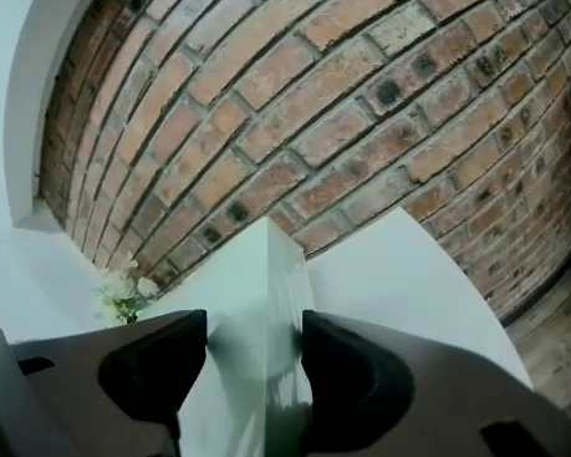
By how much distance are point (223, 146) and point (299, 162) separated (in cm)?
12.0

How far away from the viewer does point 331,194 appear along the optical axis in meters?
0.293

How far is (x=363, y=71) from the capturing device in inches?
8.05

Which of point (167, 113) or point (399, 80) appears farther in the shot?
point (167, 113)

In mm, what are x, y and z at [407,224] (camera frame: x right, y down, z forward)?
(175, -4, 255)

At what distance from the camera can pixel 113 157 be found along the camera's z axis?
276mm

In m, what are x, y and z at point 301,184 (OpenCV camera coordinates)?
(0.026, -0.067, 0.288)

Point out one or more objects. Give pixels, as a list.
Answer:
- sheet [250,284]

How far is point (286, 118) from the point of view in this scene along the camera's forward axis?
0.243 meters

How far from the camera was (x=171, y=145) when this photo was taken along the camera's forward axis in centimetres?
26.5

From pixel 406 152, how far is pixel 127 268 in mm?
657

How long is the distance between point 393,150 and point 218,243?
13.47 inches

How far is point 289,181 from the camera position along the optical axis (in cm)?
28.7

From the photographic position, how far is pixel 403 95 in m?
0.214

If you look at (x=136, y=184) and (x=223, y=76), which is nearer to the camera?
(x=223, y=76)

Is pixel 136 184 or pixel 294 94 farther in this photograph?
pixel 136 184

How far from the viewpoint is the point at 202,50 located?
0.192 meters

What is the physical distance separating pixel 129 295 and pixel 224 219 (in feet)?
1.062
